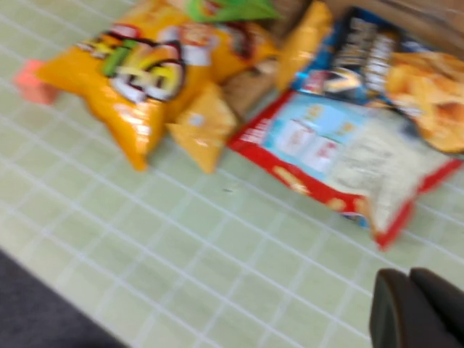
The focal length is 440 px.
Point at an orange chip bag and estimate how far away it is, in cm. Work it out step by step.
Location: (201, 130)
Endpoints: (187, 151), (229, 108)
Span in the image = √((229 − 187)² + (151 − 108)²) = 60 px
Physical span ≈ 6.9 cm
Depth = focal length × physical span / span in the image = 440 × 6.9 / 60 = 50.6 cm
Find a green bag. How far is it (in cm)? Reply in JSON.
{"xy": [201, 10], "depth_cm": 47.6}
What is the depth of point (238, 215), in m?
0.463
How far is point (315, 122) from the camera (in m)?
0.457
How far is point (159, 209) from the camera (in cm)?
46.1
